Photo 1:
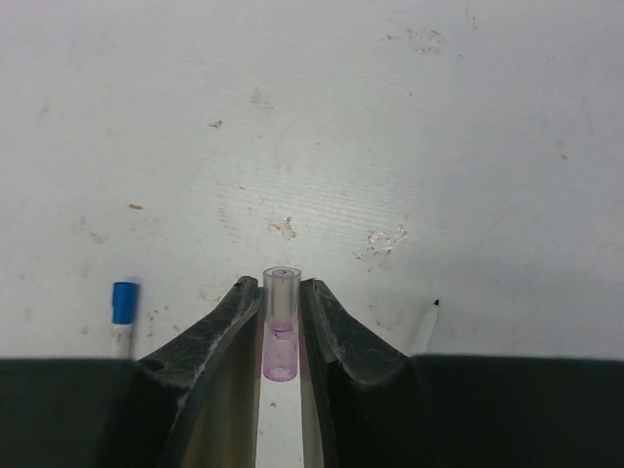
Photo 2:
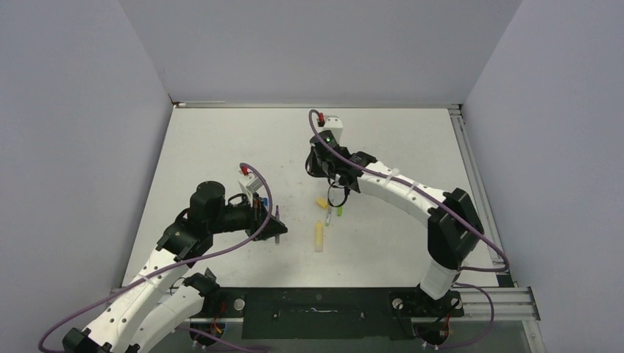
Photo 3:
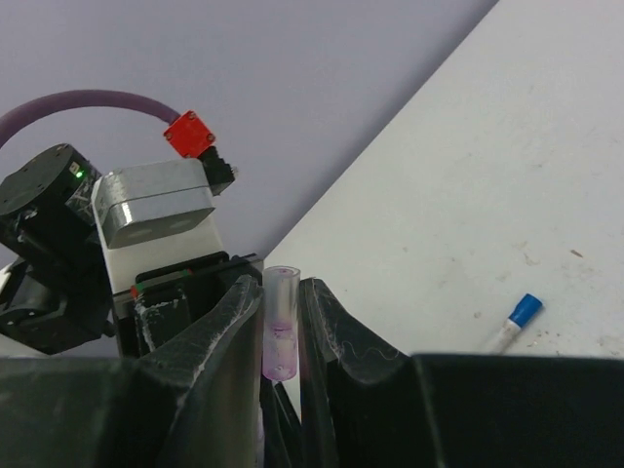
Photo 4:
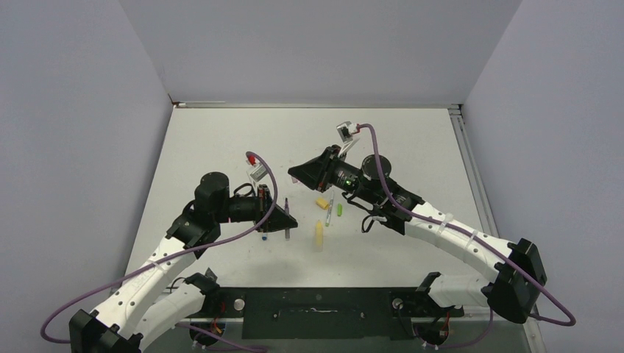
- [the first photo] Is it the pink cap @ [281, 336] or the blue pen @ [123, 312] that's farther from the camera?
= blue pen
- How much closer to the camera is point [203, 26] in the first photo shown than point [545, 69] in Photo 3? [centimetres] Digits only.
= 24
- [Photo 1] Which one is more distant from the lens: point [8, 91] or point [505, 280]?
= point [8, 91]
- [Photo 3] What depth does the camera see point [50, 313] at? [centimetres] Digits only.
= 27
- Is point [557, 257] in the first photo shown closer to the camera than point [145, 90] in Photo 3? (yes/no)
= Yes.
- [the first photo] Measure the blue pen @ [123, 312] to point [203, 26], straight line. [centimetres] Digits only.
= 23
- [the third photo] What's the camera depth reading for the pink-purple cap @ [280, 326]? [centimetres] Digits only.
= 14
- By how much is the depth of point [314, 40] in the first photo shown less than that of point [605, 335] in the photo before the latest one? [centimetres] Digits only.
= 6
